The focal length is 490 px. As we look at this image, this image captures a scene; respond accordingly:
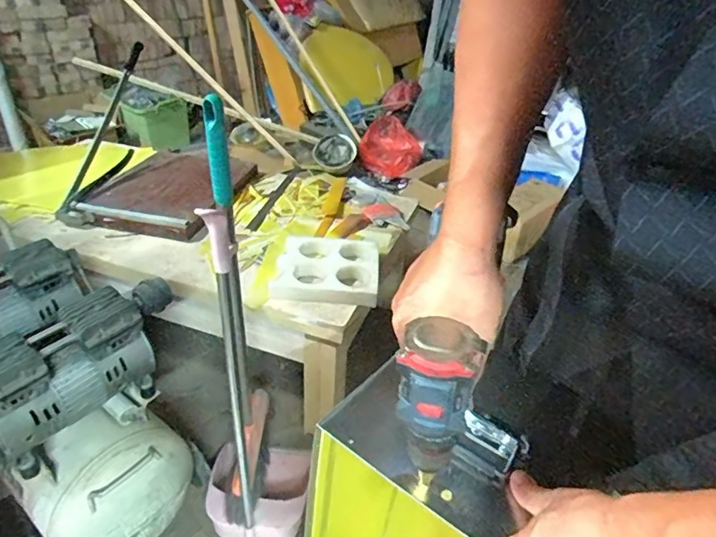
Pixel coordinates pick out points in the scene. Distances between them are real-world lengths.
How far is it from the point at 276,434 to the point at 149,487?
1.758 feet

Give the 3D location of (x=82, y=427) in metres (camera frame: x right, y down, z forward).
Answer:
(-0.503, 0.290, 0.852)

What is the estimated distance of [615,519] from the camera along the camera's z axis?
0.35 m

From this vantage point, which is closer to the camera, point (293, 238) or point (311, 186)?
point (293, 238)

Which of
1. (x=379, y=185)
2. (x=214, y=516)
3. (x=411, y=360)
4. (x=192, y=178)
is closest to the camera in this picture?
(x=411, y=360)

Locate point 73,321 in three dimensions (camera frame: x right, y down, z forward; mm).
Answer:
(-463, 86, 761)

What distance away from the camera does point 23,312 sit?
88.7 centimetres

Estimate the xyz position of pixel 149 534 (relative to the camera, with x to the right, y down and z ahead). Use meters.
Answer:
(-0.387, 0.493, 0.874)

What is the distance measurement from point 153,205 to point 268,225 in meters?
0.34

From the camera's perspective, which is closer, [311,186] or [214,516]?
[214,516]

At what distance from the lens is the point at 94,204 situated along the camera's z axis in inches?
53.44

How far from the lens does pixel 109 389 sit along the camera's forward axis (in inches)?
31.65

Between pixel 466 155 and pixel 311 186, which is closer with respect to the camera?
pixel 466 155

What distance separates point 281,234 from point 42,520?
0.80 metres

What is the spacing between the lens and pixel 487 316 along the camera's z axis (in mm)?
403

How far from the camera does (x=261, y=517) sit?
0.97 metres

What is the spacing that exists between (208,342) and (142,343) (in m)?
0.82

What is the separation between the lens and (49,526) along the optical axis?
30.56 inches

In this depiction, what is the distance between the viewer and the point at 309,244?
4.039 ft

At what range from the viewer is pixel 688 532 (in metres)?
0.30

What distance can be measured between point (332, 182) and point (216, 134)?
1109 mm

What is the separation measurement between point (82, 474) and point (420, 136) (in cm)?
244.0

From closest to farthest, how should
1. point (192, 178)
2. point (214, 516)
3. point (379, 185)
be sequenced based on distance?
point (214, 516) → point (192, 178) → point (379, 185)
